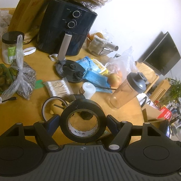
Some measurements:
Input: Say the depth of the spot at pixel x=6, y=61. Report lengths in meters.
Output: 0.262 m
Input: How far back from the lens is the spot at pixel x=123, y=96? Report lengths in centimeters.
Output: 32.0 cm
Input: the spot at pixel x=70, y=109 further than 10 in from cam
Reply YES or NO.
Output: NO
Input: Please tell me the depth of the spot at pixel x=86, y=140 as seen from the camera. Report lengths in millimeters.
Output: 135 mm
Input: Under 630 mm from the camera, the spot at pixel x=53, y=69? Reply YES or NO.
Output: YES
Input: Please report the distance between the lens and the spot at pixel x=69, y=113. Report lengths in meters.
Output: 0.130 m
